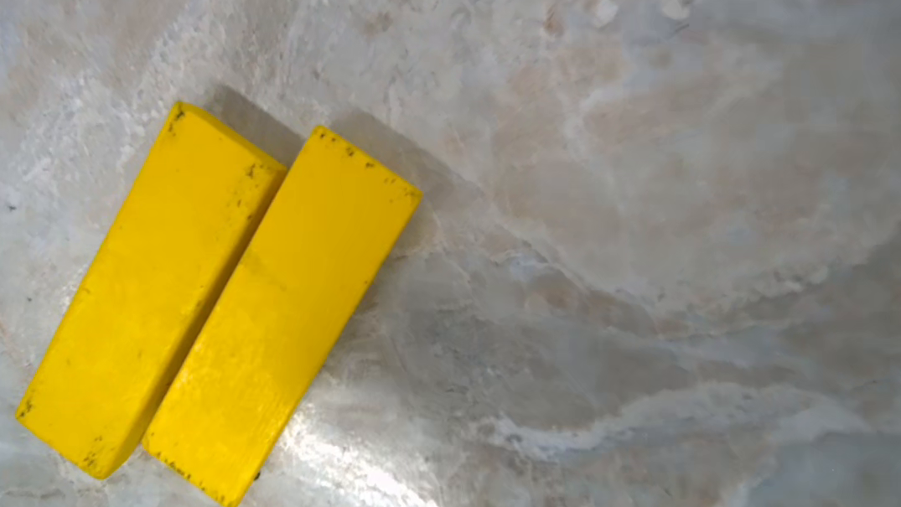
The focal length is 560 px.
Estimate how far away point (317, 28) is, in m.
0.145
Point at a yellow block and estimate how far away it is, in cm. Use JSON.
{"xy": [203, 186], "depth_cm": 13.6}
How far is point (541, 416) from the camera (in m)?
0.145
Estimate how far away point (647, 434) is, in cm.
14.2
